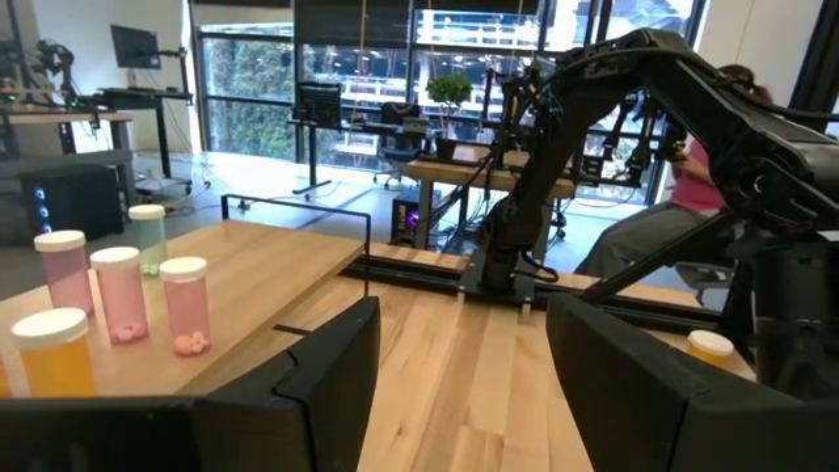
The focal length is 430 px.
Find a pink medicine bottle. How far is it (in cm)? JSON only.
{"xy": [114, 261], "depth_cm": 27.0}
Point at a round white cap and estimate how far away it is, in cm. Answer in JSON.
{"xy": [59, 241], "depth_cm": 29.1}
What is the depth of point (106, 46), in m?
3.56
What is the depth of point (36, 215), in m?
2.65
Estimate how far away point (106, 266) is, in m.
0.27
